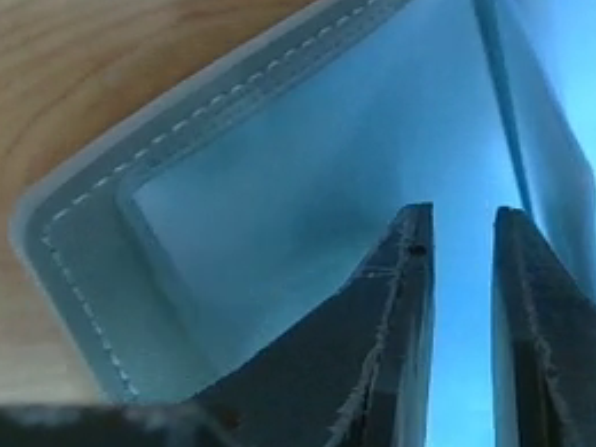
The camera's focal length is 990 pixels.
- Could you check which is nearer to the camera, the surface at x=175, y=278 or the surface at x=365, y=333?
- the surface at x=365, y=333
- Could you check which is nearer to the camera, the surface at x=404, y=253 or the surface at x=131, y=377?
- the surface at x=404, y=253
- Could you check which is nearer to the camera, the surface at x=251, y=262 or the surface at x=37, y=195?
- the surface at x=37, y=195
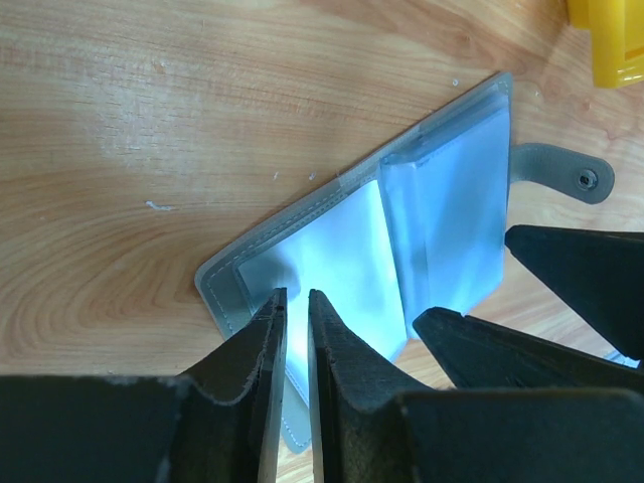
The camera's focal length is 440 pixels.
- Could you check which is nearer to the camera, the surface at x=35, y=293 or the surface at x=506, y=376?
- the surface at x=35, y=293
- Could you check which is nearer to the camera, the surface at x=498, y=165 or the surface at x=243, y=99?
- the surface at x=243, y=99
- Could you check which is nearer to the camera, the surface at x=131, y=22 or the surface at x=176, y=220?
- the surface at x=131, y=22
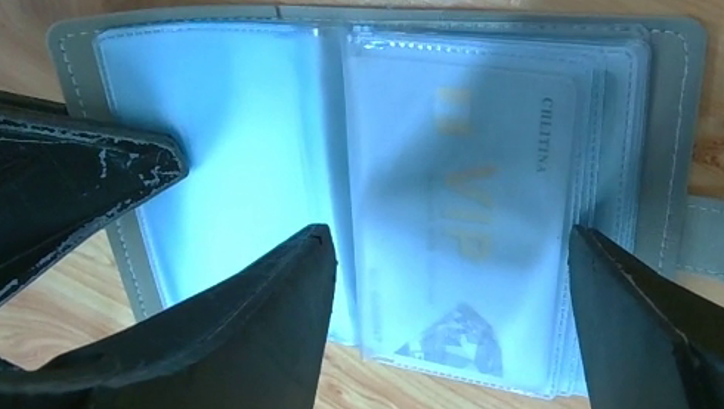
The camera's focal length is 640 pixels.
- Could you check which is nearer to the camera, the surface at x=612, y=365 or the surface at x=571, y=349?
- the surface at x=612, y=365
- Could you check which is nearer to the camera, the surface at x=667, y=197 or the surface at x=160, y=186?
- the surface at x=667, y=197
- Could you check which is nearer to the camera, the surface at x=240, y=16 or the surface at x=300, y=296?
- the surface at x=300, y=296
